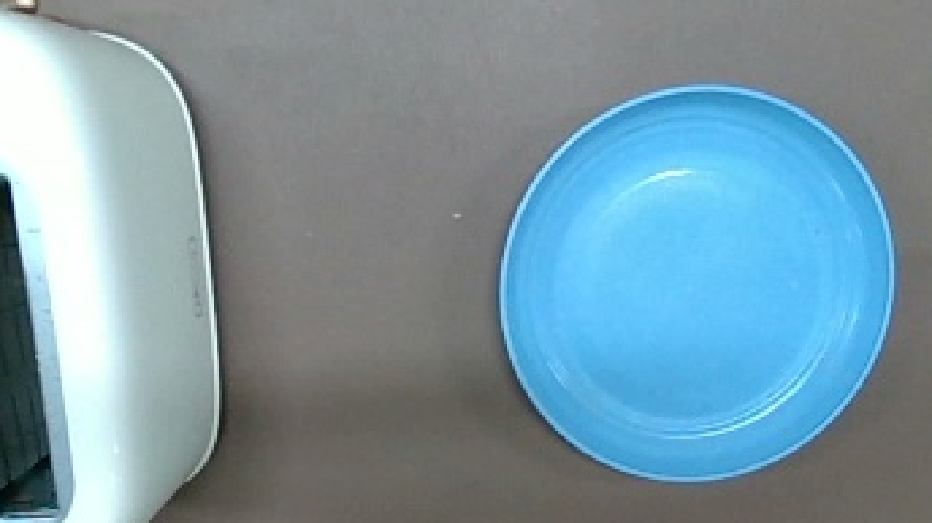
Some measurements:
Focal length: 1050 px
Q: closer one? the toaster / the blue plate
A: toaster
Q: Could a parallel gripper set to 90 mm close around the blue plate? Yes or no?
A: no
